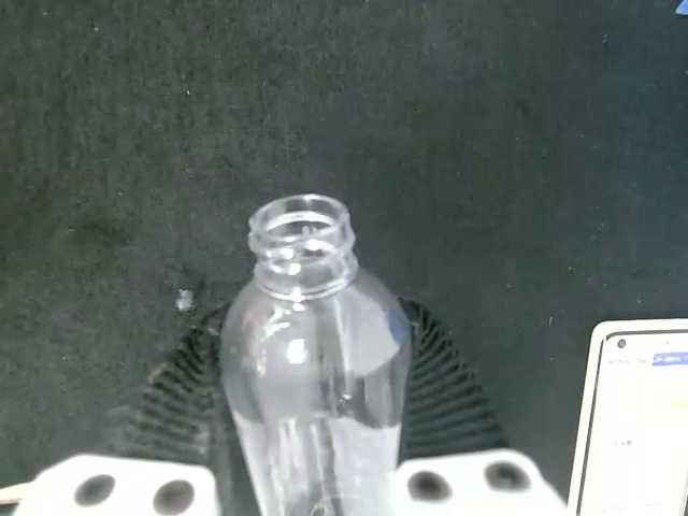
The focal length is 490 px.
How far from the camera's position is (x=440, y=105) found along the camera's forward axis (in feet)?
0.702

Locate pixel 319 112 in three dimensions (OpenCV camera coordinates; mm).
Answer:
(-8, -59, 206)

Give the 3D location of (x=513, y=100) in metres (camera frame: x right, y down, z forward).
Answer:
(0.078, -0.068, 0.219)

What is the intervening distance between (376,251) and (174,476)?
0.153 metres

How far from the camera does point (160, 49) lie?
19.1cm

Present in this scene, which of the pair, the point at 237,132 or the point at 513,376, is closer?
the point at 237,132

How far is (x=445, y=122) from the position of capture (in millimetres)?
216

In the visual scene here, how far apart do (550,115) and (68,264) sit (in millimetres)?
219

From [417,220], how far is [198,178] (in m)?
0.097

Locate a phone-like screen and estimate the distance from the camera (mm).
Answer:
(636, 419), 255 mm

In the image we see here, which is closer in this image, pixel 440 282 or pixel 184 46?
pixel 184 46

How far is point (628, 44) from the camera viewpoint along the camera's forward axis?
0.223 meters

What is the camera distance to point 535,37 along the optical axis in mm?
216

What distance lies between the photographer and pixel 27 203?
19.5 cm

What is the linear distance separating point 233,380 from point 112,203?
4.85 inches

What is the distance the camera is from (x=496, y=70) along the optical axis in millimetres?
215

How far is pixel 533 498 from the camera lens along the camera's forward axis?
0.247 feet
